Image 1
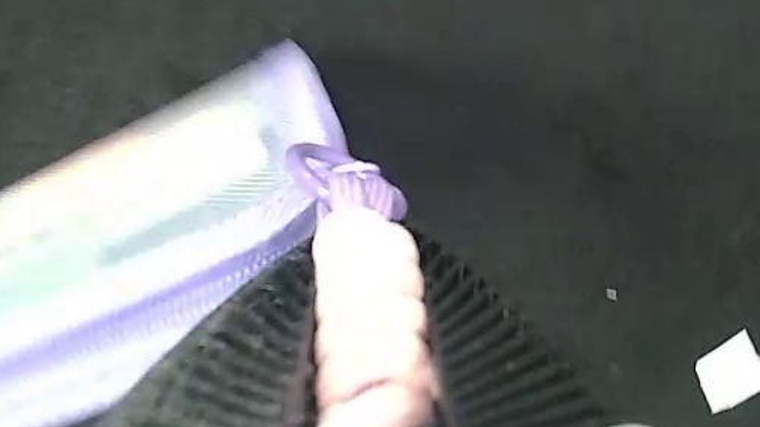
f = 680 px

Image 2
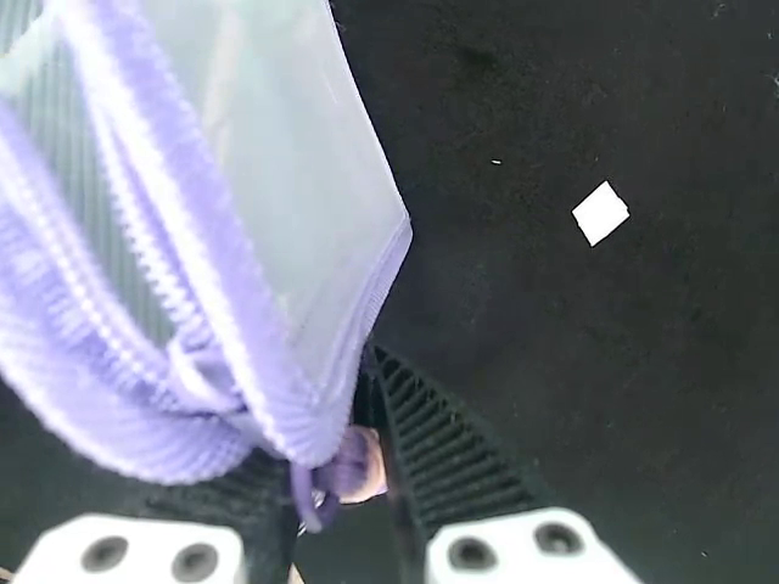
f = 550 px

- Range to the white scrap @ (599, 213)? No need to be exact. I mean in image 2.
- 27 cm
